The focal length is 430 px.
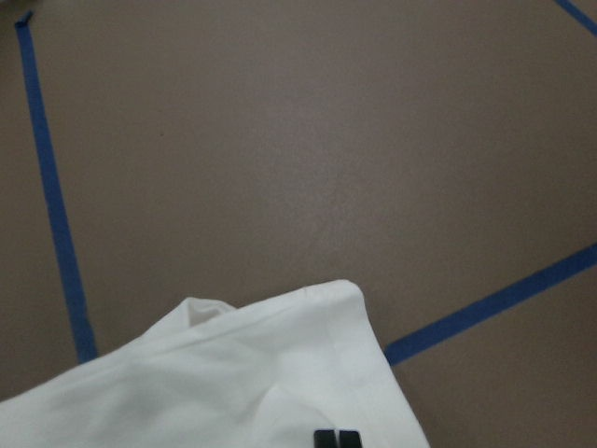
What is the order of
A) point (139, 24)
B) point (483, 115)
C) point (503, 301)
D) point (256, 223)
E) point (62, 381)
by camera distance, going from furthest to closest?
point (139, 24)
point (483, 115)
point (256, 223)
point (503, 301)
point (62, 381)

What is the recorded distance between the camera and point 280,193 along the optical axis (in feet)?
0.863

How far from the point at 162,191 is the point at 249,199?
0.178ft

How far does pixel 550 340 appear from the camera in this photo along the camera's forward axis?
0.706 feet

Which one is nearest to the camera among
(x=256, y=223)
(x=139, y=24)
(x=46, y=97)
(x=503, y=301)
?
(x=503, y=301)

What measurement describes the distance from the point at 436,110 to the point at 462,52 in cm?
6.2

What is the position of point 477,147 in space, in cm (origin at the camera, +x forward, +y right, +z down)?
(27.4, 11.3, -4.8)

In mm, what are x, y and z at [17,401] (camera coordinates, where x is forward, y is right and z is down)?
(200, -132, 84)

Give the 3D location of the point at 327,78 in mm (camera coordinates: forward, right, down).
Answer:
(309, 20, -103)

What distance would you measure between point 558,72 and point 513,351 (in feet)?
0.681

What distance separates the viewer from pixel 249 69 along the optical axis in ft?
1.034

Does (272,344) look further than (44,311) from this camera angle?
No

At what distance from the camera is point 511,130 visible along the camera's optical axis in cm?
28.1

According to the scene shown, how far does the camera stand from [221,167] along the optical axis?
10.77 inches

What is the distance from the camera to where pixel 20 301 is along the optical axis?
9.20 inches

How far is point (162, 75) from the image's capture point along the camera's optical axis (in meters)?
0.315

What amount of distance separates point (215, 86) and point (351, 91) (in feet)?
0.318

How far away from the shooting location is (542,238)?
242 mm

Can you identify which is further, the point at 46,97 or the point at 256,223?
the point at 46,97

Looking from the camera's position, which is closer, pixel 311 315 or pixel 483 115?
pixel 311 315

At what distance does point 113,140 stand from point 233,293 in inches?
5.49

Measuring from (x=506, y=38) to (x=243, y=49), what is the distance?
7.75 inches

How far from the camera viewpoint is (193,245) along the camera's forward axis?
24.8 centimetres
